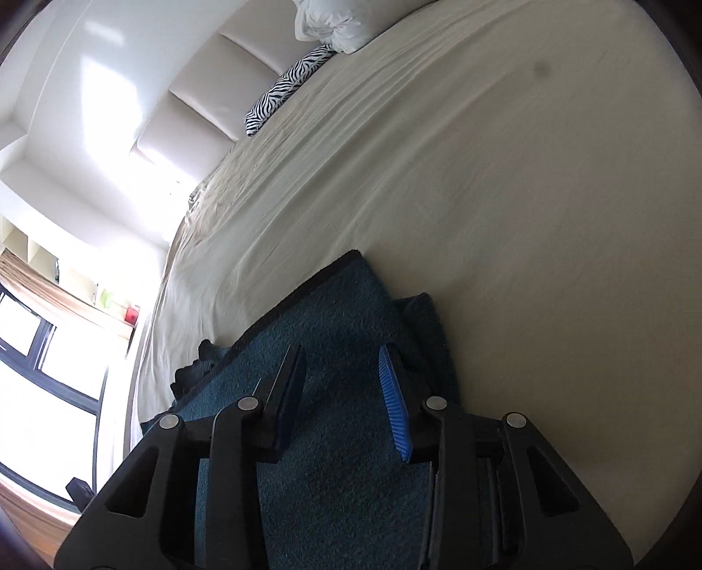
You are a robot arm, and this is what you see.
Q: In this picture, how far from the camera is pixel (453, 193)?
A. 22.9 inches B. 11.2 inches C. 5.5 inches
A: C.
Q: I'm checking: pixel (285, 81) further than 89 inches from the camera?
A. No B. Yes
A: A.
Q: At what distance from the camera does pixel (247, 85) appear?
A. 21.6 inches B. 45.7 inches
A: B.
Q: I'd like to know which is nearer the camera: pixel (302, 219) or pixel (545, 360).
A. pixel (302, 219) B. pixel (545, 360)
A: B.
Q: how far between pixel (341, 347) and pixel (247, 85)
A. 32.3 inches B. 63.9 inches
A: B.
